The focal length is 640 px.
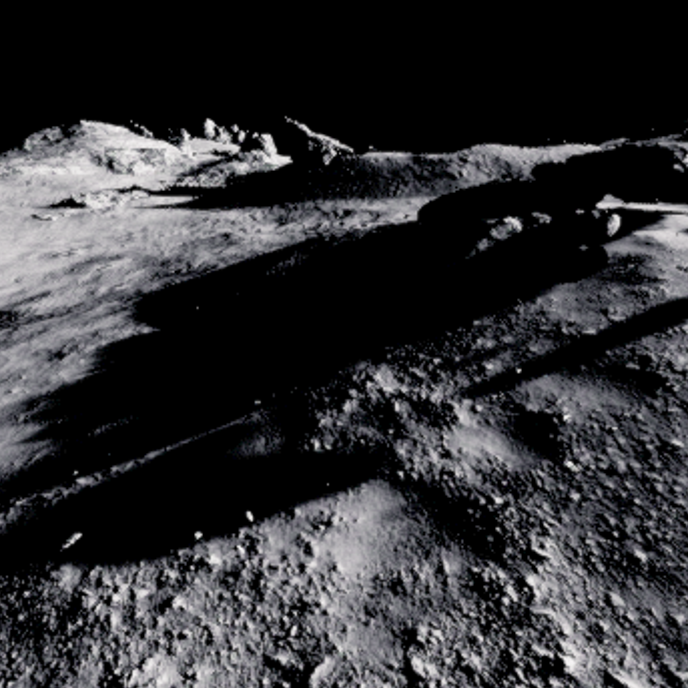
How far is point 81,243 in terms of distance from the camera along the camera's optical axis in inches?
1251

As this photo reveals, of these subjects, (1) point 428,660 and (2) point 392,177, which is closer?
(1) point 428,660

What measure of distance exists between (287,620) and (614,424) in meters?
2.79

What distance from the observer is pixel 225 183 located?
51439mm

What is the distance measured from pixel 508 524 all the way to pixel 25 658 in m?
2.76

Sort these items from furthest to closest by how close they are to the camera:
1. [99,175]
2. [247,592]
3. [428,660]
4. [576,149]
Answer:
[99,175]
[576,149]
[247,592]
[428,660]

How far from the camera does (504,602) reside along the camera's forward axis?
3.33 meters

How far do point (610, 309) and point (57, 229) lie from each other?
111 ft

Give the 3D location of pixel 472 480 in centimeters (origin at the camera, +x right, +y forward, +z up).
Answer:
(92, 435, -97)

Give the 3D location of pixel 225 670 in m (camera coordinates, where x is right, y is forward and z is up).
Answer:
(-0.58, 3.14, -1.64)

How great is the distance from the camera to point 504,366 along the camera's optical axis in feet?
18.8

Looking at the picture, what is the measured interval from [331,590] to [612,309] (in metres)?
4.19

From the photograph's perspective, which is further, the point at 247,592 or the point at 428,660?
the point at 247,592

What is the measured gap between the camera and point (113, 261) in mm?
26487

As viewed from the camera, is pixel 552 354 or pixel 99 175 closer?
pixel 552 354

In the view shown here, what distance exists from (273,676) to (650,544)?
7.45 feet

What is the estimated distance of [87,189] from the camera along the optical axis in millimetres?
47642

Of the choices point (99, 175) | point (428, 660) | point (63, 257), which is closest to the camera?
point (428, 660)

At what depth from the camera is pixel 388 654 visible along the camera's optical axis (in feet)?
10.2

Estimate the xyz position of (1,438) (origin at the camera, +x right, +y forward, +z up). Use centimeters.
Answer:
(-339, 690, -100)

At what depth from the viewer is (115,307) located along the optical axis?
14.3m

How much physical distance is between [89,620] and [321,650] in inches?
51.6

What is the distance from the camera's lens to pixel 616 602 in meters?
3.23
